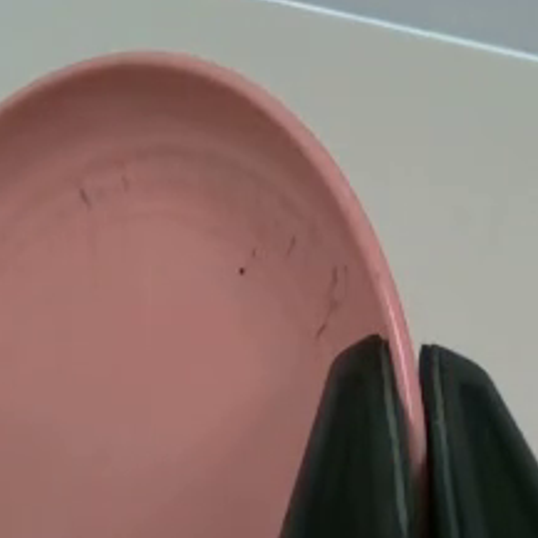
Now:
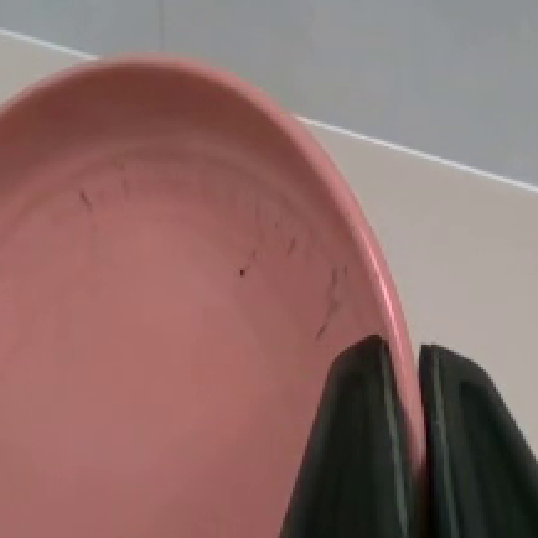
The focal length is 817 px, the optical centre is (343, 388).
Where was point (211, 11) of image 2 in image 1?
out of view
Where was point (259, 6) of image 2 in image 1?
out of view
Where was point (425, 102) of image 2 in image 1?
out of view
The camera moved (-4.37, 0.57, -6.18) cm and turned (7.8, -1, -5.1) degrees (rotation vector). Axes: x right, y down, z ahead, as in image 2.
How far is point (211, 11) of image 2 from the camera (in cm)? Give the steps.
Same point in image 1: out of view, so can't triangulate
Depth: about 73.0 cm
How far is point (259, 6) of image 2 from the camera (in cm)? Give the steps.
Same point in image 1: out of view, so can't triangulate
Depth: about 71.0 cm
